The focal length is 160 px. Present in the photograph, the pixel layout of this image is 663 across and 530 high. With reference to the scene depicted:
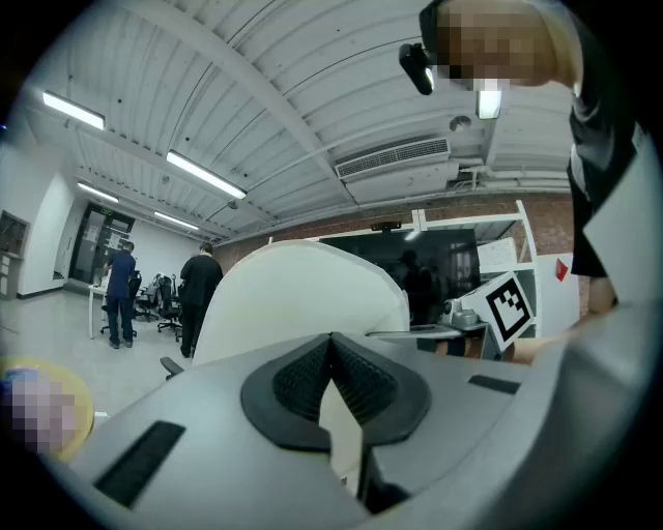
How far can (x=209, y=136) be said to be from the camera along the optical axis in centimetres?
132.4

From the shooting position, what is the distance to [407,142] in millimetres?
1415

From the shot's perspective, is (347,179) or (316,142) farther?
(347,179)

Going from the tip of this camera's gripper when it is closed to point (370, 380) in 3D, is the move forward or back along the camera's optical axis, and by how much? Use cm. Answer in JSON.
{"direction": "back", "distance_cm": 4.2}

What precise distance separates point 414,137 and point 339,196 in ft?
4.89

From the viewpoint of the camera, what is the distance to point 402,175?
1.58 metres

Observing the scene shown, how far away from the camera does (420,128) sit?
1220mm

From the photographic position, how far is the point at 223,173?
2.00 metres

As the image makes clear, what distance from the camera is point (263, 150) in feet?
5.47

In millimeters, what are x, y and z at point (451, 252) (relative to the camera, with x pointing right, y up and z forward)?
(848, 56, 924)

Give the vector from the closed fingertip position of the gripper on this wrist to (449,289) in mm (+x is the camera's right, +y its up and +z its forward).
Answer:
(797, -143, 779)

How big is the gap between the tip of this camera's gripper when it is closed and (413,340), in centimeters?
8.1

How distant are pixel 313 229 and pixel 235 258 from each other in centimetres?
259.3

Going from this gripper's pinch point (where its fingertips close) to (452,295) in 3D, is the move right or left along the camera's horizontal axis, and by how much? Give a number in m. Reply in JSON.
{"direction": "right", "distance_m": 0.813}

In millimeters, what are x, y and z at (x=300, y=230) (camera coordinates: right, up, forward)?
(-533, 570, 2912)

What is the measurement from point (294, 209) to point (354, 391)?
329.9cm

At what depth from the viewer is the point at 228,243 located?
435.0 centimetres

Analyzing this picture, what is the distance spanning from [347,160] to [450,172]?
1.19 metres

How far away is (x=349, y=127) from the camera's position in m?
1.36

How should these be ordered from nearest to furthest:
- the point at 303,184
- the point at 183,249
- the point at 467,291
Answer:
the point at 467,291, the point at 303,184, the point at 183,249

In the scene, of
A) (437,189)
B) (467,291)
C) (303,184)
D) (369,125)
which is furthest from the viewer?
(303,184)

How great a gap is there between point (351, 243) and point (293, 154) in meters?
1.47

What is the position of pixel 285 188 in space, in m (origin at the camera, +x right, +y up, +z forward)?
(-0.735, 1.206, 2.454)

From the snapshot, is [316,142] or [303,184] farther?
[303,184]

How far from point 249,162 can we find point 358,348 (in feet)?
8.30

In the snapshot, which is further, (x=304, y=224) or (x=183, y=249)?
(x=183, y=249)

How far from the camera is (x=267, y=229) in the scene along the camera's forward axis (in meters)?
3.28
